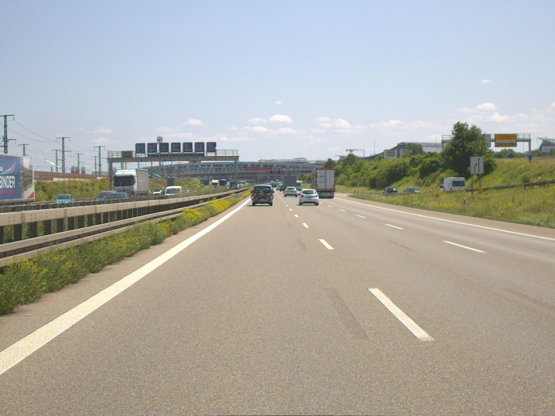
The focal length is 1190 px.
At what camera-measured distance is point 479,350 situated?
11.3m

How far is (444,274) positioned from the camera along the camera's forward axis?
69.8 ft

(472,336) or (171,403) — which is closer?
(171,403)

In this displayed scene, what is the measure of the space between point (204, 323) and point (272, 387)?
14.1 ft

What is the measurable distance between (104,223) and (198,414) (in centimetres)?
1954

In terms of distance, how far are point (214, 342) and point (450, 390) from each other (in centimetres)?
336

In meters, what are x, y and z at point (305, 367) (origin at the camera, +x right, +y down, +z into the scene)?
(0.24, 1.36, 10.16)

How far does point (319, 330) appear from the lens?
12.8 m

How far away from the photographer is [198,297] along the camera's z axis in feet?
54.3

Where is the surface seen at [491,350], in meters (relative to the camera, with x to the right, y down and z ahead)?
(2.02, 1.34, 11.25)

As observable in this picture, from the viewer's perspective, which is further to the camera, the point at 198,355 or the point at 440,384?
the point at 198,355

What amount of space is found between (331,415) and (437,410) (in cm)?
75

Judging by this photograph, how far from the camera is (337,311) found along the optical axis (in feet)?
48.5

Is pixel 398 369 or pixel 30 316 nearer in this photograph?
pixel 398 369

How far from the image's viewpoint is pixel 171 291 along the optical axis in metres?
17.3

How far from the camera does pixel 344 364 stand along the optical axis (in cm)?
1031

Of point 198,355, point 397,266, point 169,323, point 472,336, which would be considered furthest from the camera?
point 397,266

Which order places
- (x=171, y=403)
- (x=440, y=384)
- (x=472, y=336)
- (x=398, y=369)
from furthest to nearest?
1. (x=472, y=336)
2. (x=398, y=369)
3. (x=440, y=384)
4. (x=171, y=403)

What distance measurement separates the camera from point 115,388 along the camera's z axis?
9053 millimetres

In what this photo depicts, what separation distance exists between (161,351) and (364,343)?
2039mm

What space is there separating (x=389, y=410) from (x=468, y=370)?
2.05 m

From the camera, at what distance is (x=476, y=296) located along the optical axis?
17.0 m

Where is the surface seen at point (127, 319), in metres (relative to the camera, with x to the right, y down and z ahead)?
(-1.73, 1.28, 13.73)
